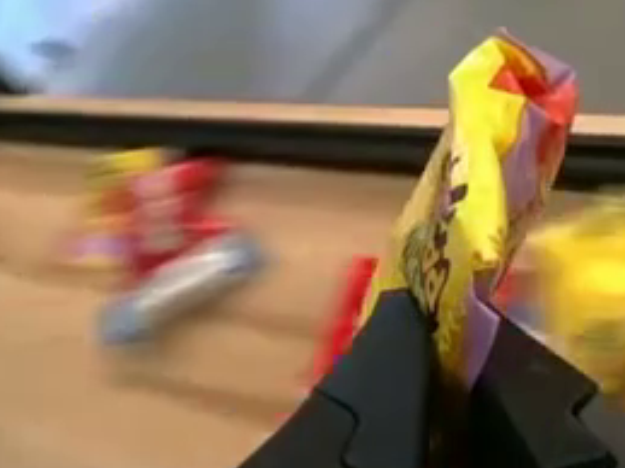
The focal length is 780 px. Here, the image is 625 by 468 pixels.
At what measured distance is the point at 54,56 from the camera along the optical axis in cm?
242.6

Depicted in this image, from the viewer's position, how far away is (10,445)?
0.445 metres

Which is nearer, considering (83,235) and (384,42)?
(83,235)

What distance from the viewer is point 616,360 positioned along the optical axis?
11.49 inches

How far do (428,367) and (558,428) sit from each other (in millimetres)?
17

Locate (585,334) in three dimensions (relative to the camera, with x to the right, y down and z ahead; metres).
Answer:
(0.106, 0.039, 0.299)

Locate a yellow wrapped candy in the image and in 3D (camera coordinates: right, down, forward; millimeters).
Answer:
(479, 189), at (19, -5, 87)

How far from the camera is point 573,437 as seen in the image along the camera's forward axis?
0.065m

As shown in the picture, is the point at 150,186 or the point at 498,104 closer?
the point at 498,104

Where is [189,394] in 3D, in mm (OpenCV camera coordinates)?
(-61, 80, 403)

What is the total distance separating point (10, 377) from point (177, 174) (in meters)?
0.152

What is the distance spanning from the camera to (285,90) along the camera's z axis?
6.041ft

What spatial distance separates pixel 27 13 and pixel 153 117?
95.10 inches

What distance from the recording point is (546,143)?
3.58 inches

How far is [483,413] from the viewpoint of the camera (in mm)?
78

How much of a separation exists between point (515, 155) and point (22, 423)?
41.9 centimetres

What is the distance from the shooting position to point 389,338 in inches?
3.47

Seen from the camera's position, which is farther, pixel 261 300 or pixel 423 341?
pixel 261 300
